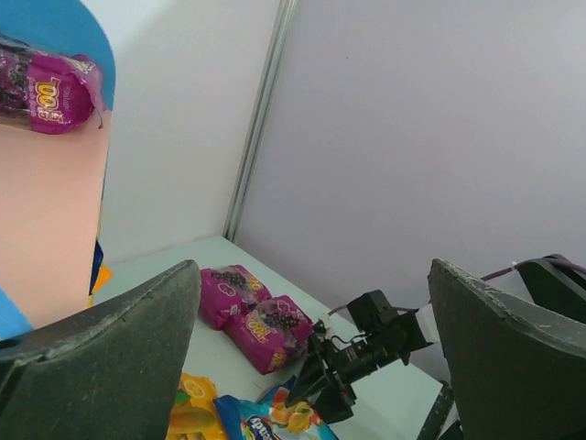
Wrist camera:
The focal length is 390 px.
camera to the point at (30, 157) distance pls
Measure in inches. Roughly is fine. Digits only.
14
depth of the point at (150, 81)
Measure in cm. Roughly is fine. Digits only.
77
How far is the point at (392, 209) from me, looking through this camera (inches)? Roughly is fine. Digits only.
35
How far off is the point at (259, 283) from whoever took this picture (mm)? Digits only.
898
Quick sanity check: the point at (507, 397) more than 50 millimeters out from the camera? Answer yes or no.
yes
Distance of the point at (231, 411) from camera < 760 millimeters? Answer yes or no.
yes
